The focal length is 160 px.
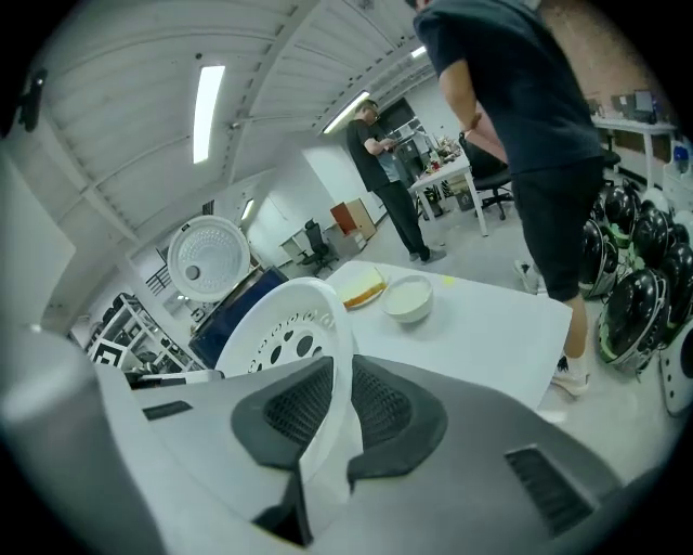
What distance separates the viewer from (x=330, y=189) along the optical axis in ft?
10.322

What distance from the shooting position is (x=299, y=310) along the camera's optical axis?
18.0 centimetres

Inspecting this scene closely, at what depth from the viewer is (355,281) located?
0.472 metres

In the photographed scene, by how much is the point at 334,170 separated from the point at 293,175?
89.0cm

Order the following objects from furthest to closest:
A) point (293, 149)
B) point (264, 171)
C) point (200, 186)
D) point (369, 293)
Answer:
point (264, 171)
point (293, 149)
point (200, 186)
point (369, 293)

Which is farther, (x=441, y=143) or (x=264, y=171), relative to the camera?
(x=264, y=171)

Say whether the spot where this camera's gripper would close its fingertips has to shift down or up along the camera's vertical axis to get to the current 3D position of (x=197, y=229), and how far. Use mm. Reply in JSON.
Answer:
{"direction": "up", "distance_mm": 192}

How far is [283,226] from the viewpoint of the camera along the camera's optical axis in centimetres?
447.1

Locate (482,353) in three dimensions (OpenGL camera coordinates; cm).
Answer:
(17.4, -10.0, -15.6)

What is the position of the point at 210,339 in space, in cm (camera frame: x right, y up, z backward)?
(-23.0, -11.4, -22.6)

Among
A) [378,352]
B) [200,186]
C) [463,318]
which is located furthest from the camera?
[200,186]

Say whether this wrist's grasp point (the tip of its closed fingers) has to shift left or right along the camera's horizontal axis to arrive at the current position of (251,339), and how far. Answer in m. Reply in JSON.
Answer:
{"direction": "left", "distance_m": 0.112}

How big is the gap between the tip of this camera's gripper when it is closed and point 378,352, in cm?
18.5

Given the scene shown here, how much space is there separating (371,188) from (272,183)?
11.167ft

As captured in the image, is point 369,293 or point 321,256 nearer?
point 369,293

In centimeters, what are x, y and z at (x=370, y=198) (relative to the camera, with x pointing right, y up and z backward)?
(70.6, 195.1, -399.4)

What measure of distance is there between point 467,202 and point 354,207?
209.1 centimetres

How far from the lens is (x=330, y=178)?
3.178 m

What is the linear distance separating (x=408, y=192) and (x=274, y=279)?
151.0 centimetres

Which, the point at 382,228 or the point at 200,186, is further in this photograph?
the point at 382,228

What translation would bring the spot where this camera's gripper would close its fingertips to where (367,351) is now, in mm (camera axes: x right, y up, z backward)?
(50, -85, -167)

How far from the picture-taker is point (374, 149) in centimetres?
107.6

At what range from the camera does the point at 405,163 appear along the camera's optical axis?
4.954 feet

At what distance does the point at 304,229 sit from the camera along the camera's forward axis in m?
3.826

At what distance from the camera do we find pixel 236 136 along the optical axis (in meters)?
1.713

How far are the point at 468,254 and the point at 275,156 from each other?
13.334ft

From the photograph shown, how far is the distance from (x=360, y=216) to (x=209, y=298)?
129.89 inches
